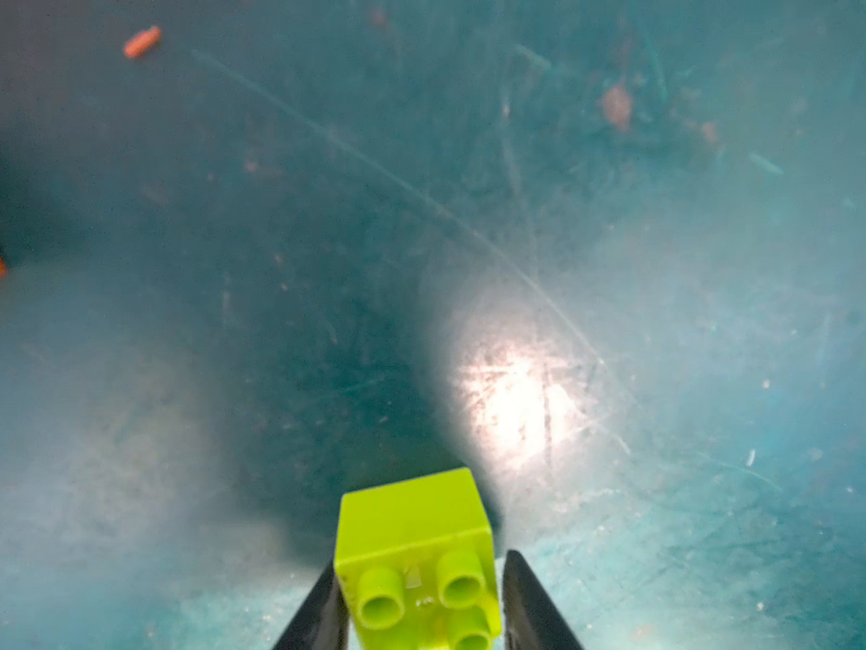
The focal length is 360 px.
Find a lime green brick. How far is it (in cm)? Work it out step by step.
Pixel: (413, 540)
Endpoints: (336, 573), (493, 557)
Apparent size = √((493 − 336)² + (573 − 557)²) = 158 px
Real size ≈ 3.2 cm
Distance = focal length × real size / apparent size = 360 × 3.2 / 158 = 7.3 cm
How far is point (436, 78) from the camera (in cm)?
6.0
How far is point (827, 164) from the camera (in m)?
0.072
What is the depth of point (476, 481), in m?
0.089
